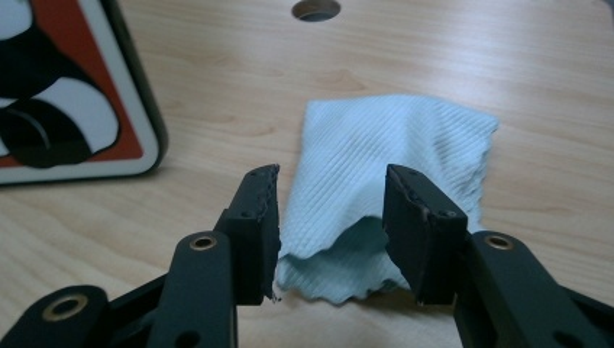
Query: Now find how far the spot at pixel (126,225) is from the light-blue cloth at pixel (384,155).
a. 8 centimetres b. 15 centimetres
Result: b. 15 centimetres
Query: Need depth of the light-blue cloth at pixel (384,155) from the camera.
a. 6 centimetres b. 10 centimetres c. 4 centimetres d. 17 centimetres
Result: d. 17 centimetres
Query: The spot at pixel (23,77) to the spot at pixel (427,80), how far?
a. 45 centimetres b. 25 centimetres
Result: b. 25 centimetres
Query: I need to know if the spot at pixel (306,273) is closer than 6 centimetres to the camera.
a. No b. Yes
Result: a. No
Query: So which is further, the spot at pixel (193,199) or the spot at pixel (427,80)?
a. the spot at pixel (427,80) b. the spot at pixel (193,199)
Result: a. the spot at pixel (427,80)
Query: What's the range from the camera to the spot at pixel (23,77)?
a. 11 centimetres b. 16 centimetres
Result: b. 16 centimetres
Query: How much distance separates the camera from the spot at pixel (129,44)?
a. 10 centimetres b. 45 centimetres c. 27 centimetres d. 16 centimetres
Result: d. 16 centimetres
